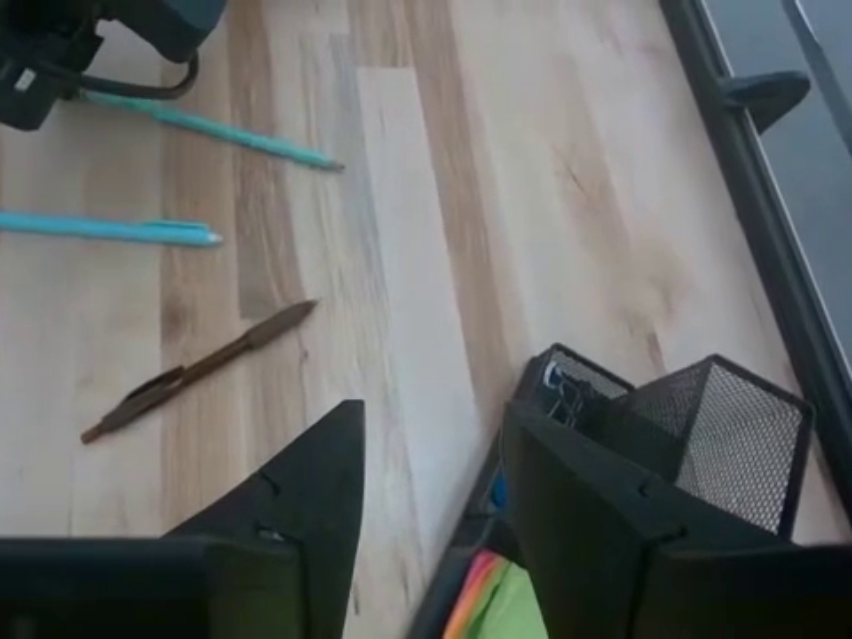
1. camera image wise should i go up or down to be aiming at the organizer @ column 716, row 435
down
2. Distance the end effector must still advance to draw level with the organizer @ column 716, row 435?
12.6cm
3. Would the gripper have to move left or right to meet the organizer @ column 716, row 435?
right
